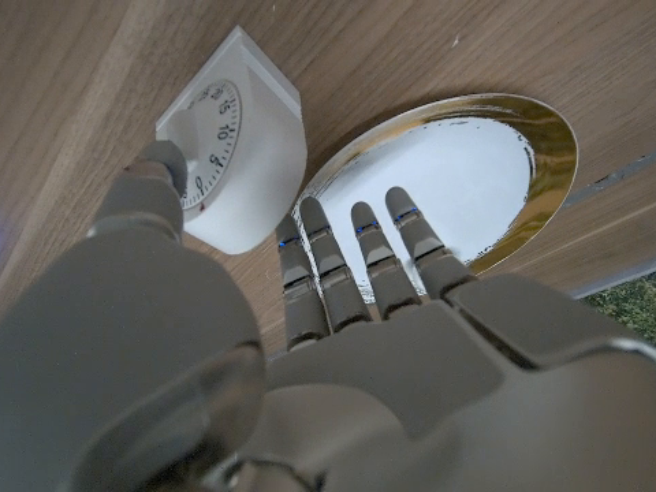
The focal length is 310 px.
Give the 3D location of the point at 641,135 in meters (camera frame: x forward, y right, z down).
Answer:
(0.260, 0.262, -0.084)

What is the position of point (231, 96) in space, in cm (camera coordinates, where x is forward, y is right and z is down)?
(13.9, -4.3, -6.2)

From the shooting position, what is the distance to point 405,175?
9.82 inches

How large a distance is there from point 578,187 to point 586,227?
3.47 inches

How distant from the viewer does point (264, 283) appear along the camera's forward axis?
1.151 feet

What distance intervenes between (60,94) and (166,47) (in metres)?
0.068

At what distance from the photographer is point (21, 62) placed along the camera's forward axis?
15.8 centimetres

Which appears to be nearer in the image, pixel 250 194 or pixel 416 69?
pixel 250 194

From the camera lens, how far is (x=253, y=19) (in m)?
0.159

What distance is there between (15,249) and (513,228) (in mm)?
461

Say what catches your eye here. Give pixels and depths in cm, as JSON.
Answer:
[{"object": "timer", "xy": [230, 142], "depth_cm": 13.1}]

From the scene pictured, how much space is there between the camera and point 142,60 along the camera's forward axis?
0.165m

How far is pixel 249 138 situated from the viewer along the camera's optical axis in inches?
4.99

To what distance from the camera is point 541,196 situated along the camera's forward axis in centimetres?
28.4

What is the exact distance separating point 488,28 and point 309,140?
12.1 centimetres

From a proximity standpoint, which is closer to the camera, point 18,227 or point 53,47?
point 53,47

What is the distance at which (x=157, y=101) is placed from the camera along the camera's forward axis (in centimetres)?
18.2

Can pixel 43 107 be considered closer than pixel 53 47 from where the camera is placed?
No
